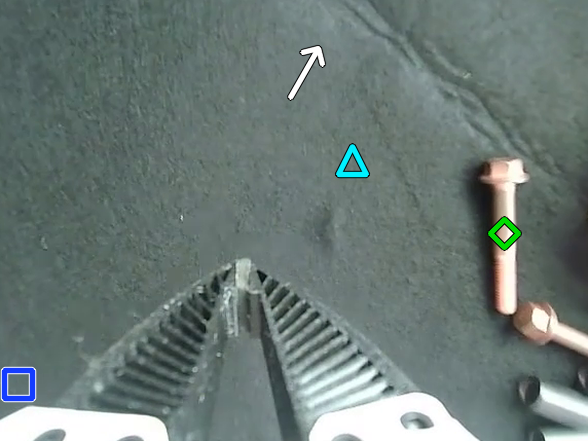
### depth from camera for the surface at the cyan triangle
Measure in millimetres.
207 mm

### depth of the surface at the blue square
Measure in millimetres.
208 mm

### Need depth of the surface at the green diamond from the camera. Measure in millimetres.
212 mm

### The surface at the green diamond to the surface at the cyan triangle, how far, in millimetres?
76 mm

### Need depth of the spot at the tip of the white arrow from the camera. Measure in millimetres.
200 mm

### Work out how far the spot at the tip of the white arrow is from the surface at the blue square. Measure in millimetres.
197 mm

